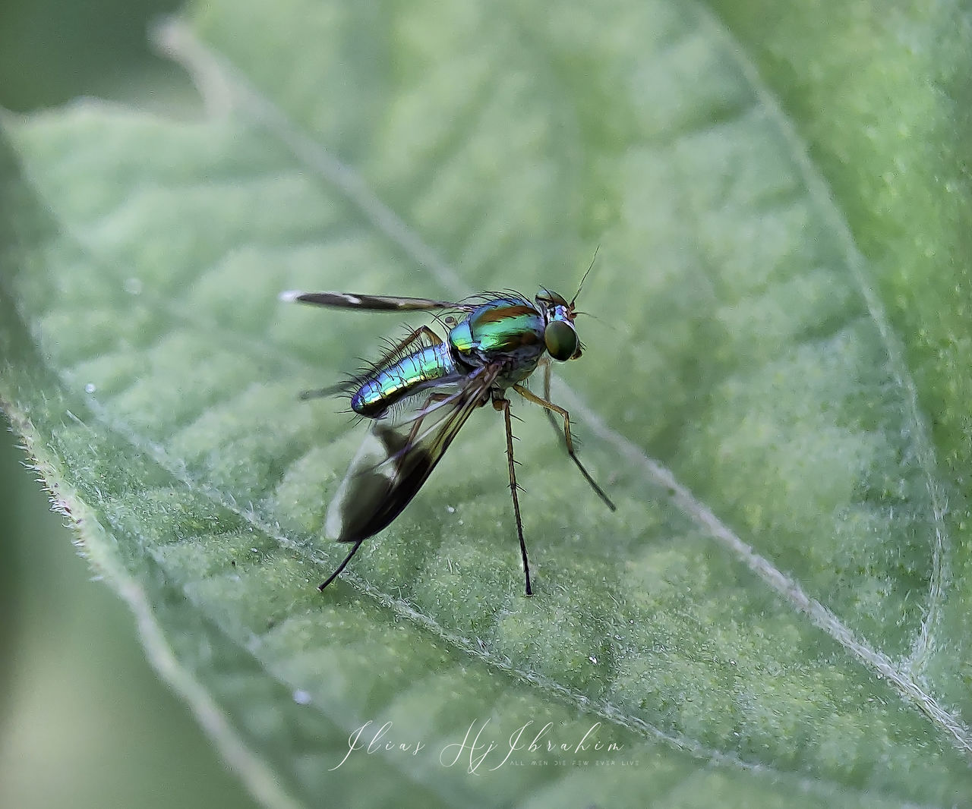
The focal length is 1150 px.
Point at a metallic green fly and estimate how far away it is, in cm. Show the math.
Pixel: (443, 396)
Opposite edges: (321, 586), (592, 262)
Size in pixels = √((592 − 321)² + (586 − 262)²) = 422 px
Real size ≈ 1.0 cm
Depth = focal length × real size / size in pixels = 1150 × 1.0 / 422 = 2.7 cm
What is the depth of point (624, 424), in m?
0.026
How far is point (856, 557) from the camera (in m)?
0.024
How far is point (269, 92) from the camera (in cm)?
3.0
